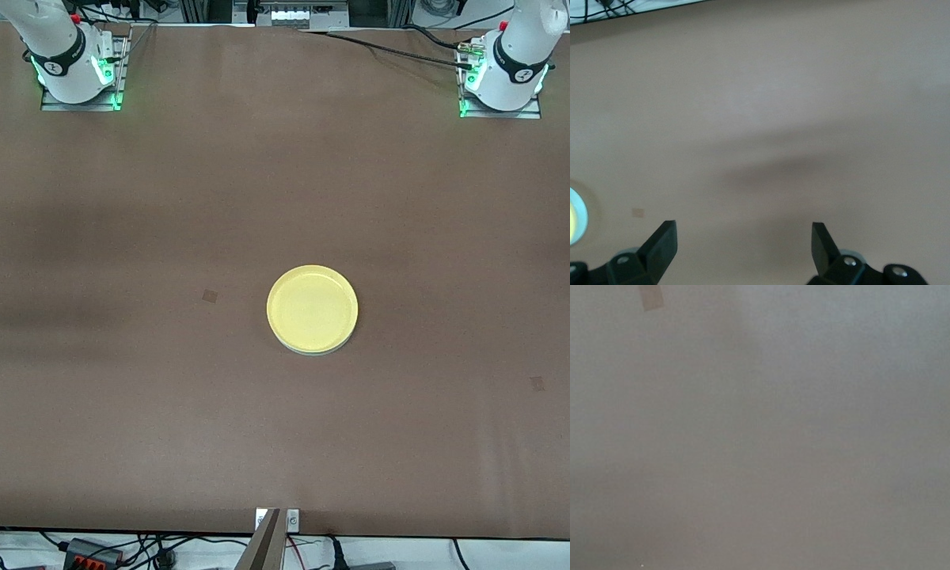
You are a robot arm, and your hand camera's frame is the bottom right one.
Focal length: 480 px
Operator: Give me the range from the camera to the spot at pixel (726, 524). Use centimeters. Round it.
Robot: Maybe 57 centimeters.
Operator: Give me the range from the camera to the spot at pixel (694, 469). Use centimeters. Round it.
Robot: Maybe 56 centimeters.
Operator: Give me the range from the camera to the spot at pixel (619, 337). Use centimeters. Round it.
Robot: Maybe 53 centimeters.
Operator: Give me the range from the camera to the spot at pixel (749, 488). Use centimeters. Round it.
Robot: Maybe 57 centimeters.
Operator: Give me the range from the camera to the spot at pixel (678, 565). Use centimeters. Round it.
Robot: Maybe 57 centimeters.
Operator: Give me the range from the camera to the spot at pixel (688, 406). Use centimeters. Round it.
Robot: Maybe 55 centimeters.
